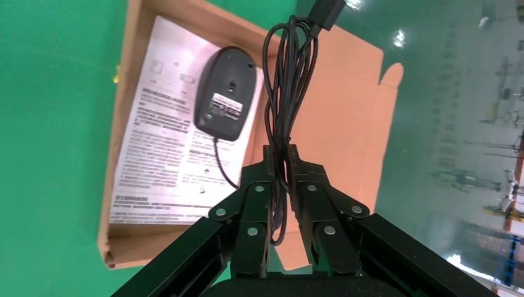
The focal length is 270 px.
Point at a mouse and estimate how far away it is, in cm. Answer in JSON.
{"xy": [228, 77], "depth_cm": 27.8}
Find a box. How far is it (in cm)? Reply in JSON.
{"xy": [341, 130], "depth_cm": 37.4}
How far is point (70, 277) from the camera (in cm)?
24.1
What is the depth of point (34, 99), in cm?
20.8
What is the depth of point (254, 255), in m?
0.079
